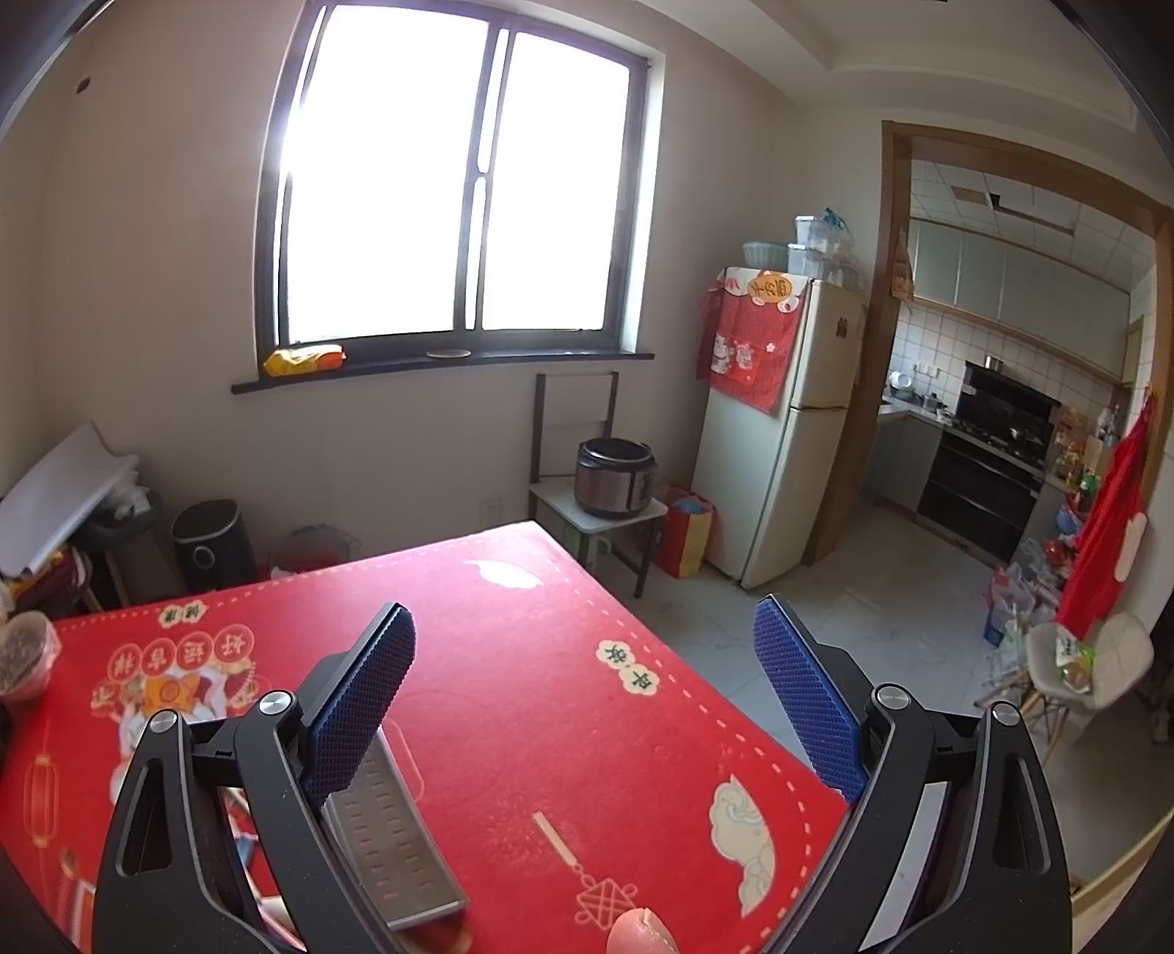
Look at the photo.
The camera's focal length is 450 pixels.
Query: Where, left or right, would the fridge at [777, 441] be in a left-right mirrored copy of the picture?
Result: left
Query: Sliding the fridge at [777, 441] straight sideways out of the frame, which way is the longer trip, right or left?
Result: left
